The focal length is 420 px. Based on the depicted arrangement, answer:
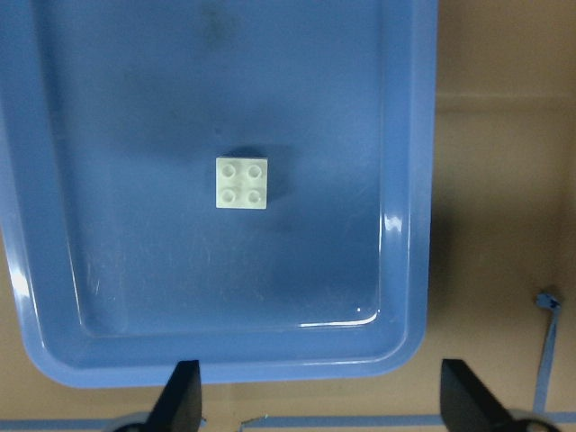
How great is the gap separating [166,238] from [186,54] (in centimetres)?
12.3

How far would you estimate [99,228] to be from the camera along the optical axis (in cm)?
28.7

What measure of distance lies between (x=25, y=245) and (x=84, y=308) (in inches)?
2.58

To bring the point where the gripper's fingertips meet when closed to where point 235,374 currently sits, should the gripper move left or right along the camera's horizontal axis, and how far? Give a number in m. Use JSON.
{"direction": "left", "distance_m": 0.049}

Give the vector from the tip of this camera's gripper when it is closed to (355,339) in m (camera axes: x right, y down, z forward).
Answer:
(0.033, 0.029, 0.135)

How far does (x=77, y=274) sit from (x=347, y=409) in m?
0.225

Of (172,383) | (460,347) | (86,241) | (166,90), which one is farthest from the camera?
(460,347)

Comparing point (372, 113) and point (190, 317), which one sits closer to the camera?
point (372, 113)

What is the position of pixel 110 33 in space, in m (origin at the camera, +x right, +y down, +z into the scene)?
(-0.112, -0.115, 0.260)

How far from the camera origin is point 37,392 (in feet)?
1.036

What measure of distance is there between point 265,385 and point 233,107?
206 mm

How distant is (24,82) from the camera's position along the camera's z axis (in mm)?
255

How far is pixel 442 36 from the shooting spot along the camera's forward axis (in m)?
0.266

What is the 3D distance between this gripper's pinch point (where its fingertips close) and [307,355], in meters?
0.130

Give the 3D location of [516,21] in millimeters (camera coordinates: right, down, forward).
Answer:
(144, -125, 265)

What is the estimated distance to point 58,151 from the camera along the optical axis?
0.275 metres

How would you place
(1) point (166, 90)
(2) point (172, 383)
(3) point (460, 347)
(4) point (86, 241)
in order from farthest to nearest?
1. (3) point (460, 347)
2. (4) point (86, 241)
3. (1) point (166, 90)
4. (2) point (172, 383)

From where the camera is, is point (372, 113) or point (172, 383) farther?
point (372, 113)

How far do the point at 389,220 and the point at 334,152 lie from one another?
0.059 meters

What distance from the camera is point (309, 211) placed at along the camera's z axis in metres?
0.288

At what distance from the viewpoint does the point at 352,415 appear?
1.069ft

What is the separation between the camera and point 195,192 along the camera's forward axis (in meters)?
0.283

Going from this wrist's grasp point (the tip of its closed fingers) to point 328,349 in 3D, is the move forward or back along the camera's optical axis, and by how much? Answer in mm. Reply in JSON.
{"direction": "forward", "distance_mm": 129}

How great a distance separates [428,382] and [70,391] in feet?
0.897

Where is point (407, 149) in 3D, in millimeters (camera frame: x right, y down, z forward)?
(71, -41, 254)

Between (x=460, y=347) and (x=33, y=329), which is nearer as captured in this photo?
(x=33, y=329)

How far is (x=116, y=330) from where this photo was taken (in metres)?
0.304
